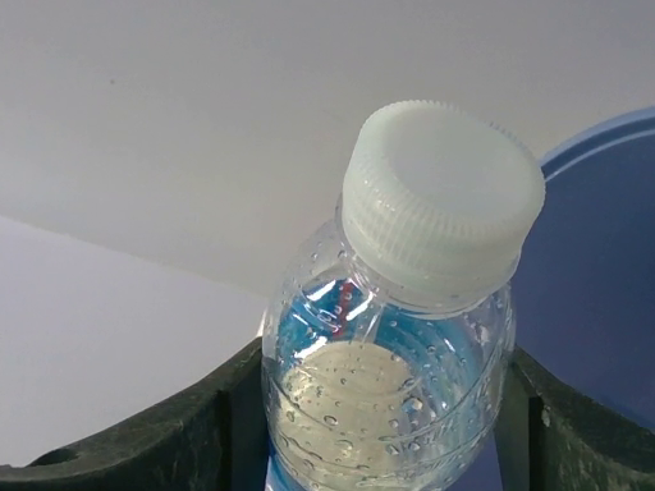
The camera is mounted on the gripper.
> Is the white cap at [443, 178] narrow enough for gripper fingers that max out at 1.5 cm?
No
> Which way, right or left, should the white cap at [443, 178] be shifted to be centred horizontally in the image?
Left
